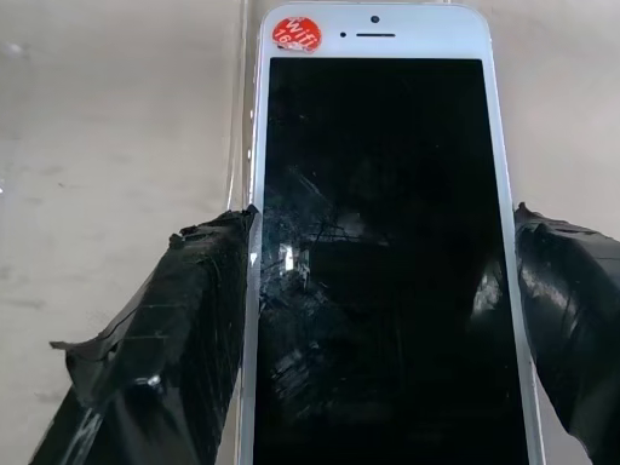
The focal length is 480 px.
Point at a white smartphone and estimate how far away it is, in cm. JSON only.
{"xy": [388, 369], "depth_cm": 8.8}
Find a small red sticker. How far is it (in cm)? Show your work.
Position in the image: (296, 33)
Opposite edges: (273, 34), (320, 34)
Span in pixels = 320 − 273 = 47 px
True span ≈ 1.1 cm
Distance from the camera = focal length × true span / span in pixels = 480 × 1.1 / 47 = 11.2 cm
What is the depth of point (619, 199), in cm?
11.9
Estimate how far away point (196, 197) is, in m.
0.114
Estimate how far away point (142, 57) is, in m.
0.122
